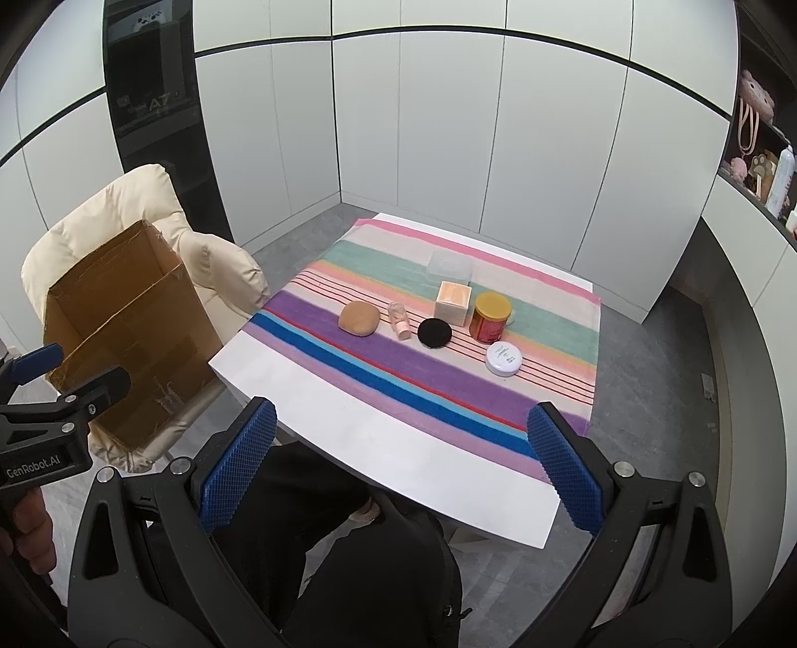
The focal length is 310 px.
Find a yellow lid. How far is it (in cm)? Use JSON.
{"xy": [493, 303], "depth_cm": 44.2}
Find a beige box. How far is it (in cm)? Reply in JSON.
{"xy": [453, 303], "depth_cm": 46.5}
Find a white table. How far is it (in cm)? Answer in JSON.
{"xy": [378, 448], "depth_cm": 35.0}
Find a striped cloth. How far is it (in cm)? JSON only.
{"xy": [348, 369], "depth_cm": 43.1}
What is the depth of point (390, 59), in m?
1.036
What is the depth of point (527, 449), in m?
0.342
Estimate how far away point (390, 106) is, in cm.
121.7
